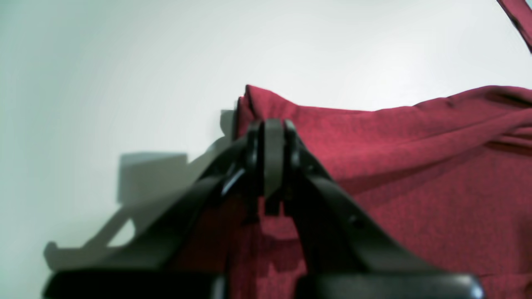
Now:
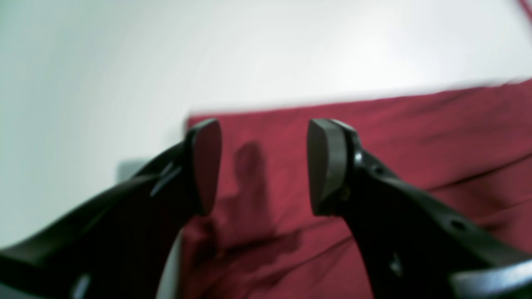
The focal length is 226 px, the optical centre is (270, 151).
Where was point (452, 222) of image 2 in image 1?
on the gripper
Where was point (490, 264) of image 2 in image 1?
on the gripper
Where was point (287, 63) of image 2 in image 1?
[348, 82]
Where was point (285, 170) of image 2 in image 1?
hidden
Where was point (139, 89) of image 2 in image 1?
[186, 95]
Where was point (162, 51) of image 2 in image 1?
[214, 56]
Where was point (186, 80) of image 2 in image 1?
[237, 90]
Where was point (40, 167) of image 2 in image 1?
[68, 172]
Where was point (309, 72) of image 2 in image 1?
[370, 93]
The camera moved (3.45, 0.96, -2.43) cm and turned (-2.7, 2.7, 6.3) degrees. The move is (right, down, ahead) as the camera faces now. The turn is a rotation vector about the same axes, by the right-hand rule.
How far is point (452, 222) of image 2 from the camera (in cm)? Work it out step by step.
Match in image 1: it moves with the camera, so can't triangulate
Estimated depth ~ 5.3 cm
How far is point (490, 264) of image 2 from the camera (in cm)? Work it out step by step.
Match in image 1: it moves with the camera, so can't triangulate
Estimated depth ~ 4.2 cm
